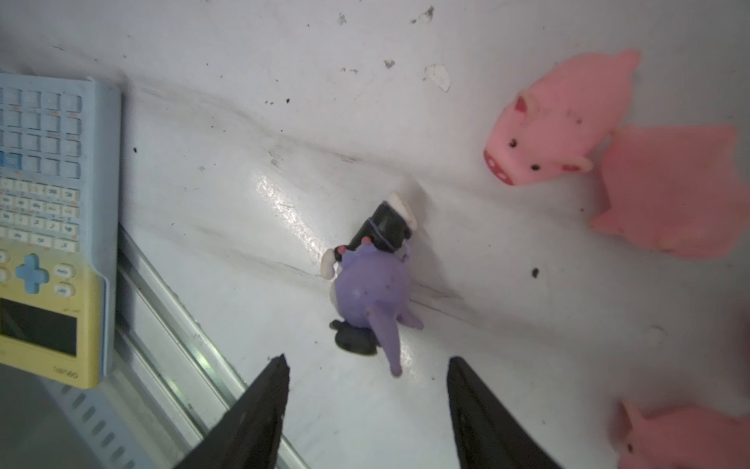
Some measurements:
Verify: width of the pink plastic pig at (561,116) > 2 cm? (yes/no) Yes.
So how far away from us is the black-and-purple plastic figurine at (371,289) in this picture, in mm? 94
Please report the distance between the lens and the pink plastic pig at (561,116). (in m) 0.089
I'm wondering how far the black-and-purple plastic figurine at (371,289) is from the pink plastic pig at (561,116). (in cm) 8.5
